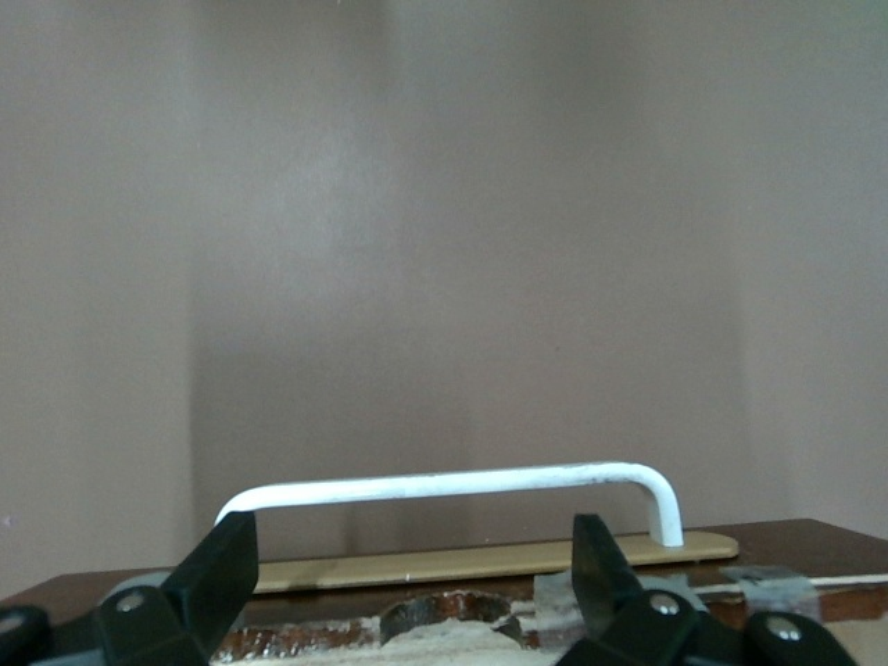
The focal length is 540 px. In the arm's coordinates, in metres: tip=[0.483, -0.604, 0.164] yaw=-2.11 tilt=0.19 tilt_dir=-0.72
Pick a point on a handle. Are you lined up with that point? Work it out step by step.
Handle: pixel (457, 483)
Going straight down, the gripper lands at: (423, 466)
Gap right in the image ≈ 0.015 m
Gap up in the image ≈ 0.010 m (measured parallel to the ground, though from here the point appears below the landing spot)
Image right, in the arm's axes = (cos(yaw), sin(yaw)) = (cos(-2.11), sin(-2.11)) = (-0.513, -0.858)
Image up, in the arm's axes = (-sin(yaw), cos(yaw)) = (0.858, -0.513)
Move = gap right × image right + gap up × image up = 0.015 × (-0.513, -0.858) + 0.010 × (0.858, -0.513) = (0.001, -0.018) m
Goal = tip + move = (0.483, -0.604) + (0.001, -0.018) = (0.484, -0.622) m
Distance to move = √(0.001² + (-0.018)²) = 0.018 m
Lined up (within 0.02 m)? 0.018 < 0.02, so yes
